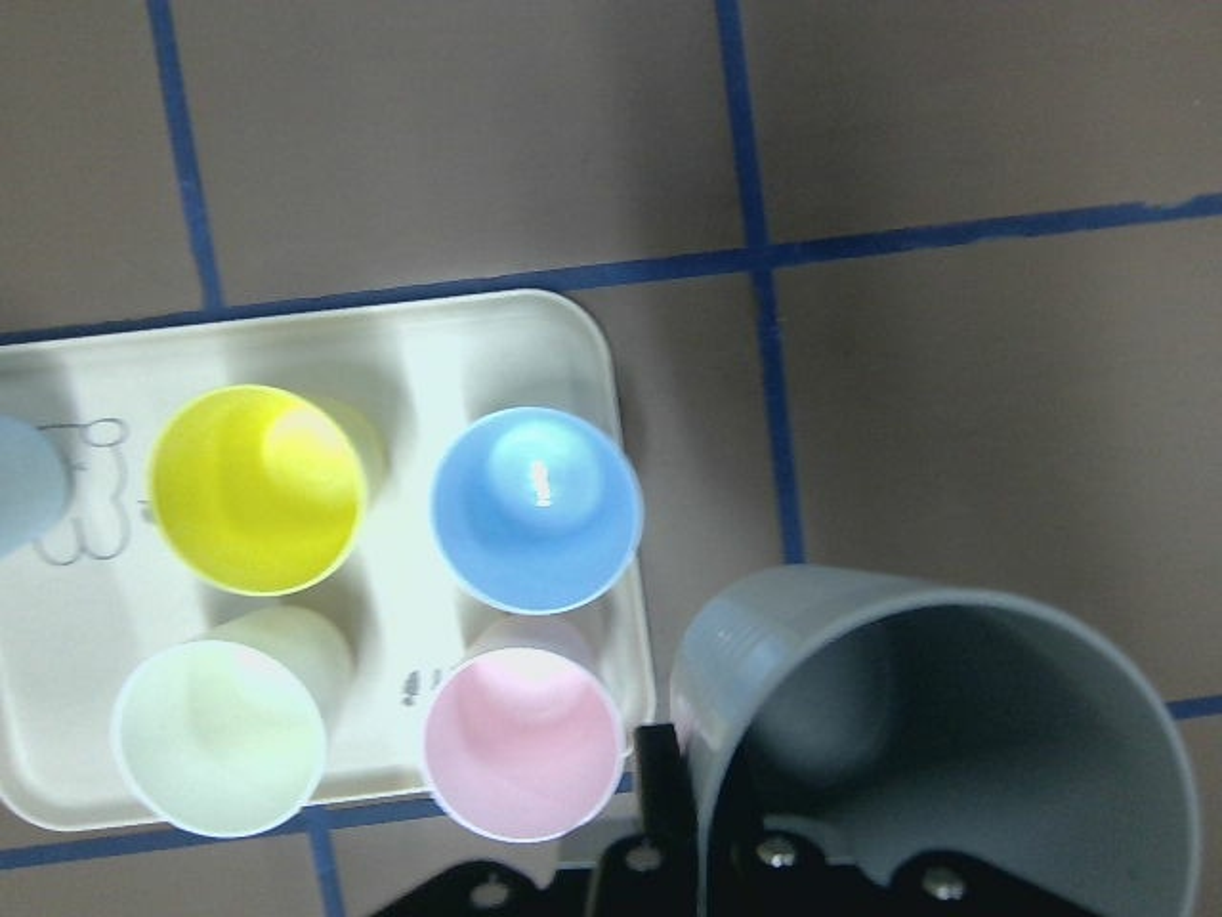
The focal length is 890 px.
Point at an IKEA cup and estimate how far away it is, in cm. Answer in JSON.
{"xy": [537, 491], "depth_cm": 38.0}
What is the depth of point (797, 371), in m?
0.403
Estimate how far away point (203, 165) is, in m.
0.382
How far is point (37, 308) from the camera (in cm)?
38.7
